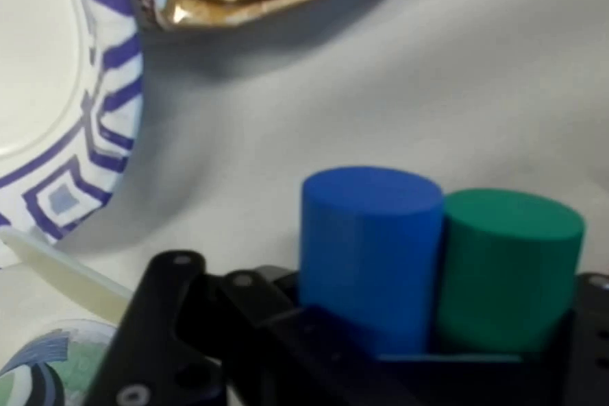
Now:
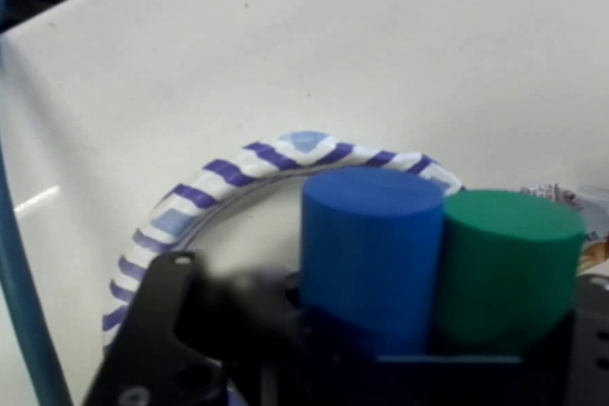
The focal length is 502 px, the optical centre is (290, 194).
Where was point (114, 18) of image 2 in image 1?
out of view
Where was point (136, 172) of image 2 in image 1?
out of view
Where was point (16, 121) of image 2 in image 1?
out of view
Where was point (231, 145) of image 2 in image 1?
out of view
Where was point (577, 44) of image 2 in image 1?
out of view
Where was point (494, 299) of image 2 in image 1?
on the gripper
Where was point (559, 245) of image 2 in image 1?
on the gripper
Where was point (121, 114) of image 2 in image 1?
out of view
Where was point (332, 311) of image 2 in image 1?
on the gripper
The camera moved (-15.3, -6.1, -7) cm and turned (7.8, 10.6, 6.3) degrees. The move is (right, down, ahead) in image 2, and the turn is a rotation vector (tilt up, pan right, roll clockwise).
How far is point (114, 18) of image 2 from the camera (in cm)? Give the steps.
Same point in image 1: out of view, so can't triangulate
Estimated depth ≈ 16.9 cm
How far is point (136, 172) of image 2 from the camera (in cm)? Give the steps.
Same point in image 1: out of view, so can't triangulate
Estimated depth ≈ 18.6 cm
